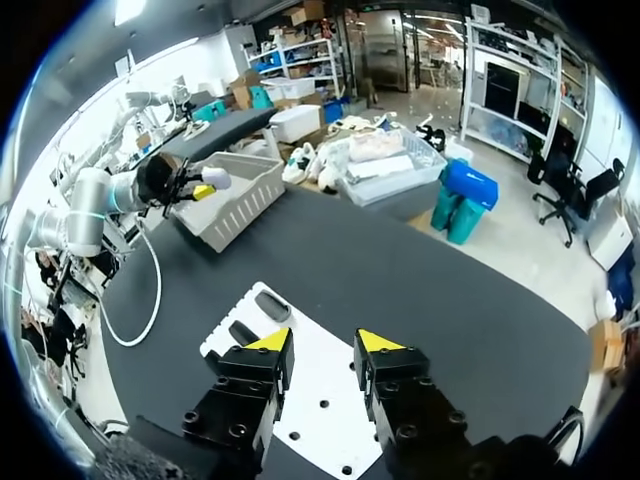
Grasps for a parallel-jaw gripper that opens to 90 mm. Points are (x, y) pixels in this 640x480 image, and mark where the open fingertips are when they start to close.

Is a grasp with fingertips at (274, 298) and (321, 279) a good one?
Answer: No

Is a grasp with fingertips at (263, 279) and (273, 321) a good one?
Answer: No

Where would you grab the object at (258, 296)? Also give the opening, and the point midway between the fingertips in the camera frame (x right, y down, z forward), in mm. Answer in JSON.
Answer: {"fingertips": [[265, 323], [287, 297]], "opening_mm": 50, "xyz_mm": [-69, 86, 290]}

